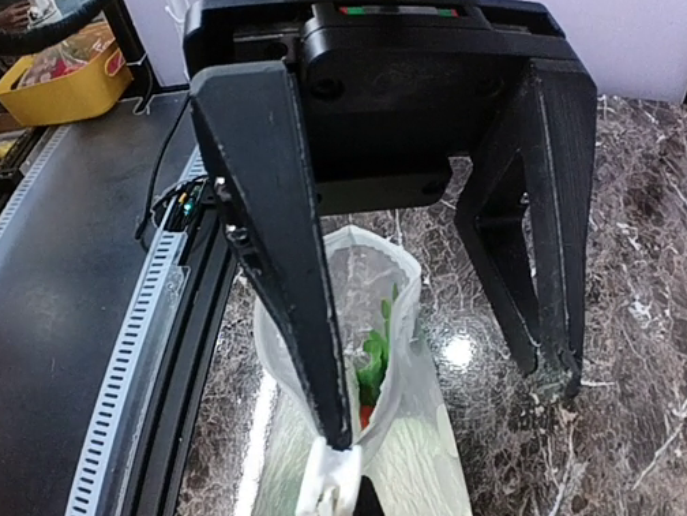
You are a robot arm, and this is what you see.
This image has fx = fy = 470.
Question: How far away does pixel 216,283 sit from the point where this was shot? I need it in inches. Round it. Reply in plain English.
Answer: Pixel 216,283 sits about 21 inches away.

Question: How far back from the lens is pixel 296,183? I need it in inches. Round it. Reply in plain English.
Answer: 3 inches.

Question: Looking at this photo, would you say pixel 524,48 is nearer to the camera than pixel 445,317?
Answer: Yes.

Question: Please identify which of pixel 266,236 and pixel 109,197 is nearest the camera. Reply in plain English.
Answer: Pixel 266,236 is the nearer one.

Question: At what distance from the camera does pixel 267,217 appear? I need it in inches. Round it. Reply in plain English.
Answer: Close to 3 inches.

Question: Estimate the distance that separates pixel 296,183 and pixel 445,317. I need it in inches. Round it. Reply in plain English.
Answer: That's roughly 16 inches.

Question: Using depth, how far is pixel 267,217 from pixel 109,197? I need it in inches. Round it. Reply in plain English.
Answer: About 26 inches apart.

